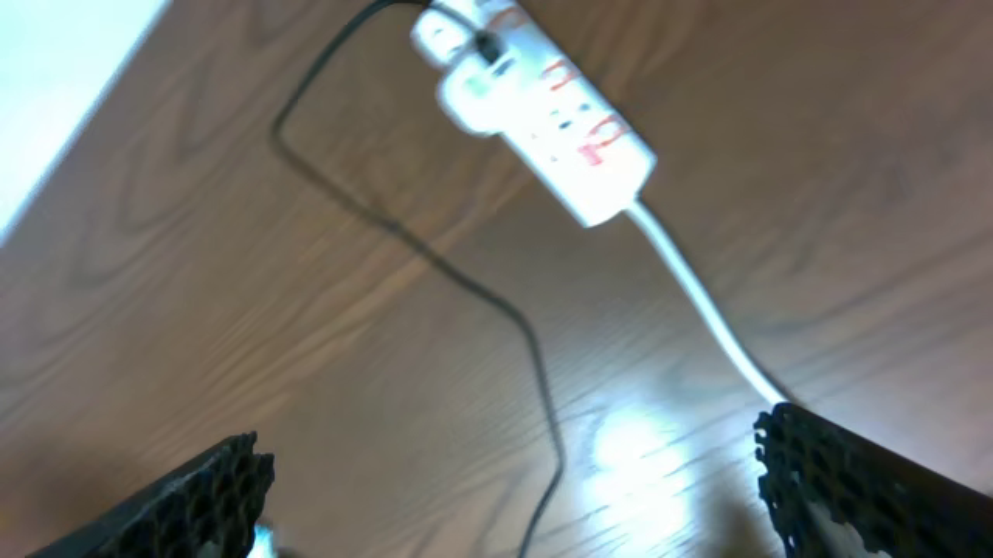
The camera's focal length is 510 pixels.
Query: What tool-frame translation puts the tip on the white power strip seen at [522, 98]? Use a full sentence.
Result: Getting the fingertips onto the white power strip seen at [522, 98] requires moving 1.9 centimetres right, 3.9 centimetres up and 29.9 centimetres forward.
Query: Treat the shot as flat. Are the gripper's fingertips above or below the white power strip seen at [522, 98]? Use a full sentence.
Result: In the shot, the gripper's fingertips are below the white power strip seen at [522, 98].
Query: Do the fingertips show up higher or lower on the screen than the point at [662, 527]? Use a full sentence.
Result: The fingertips are higher in the image.
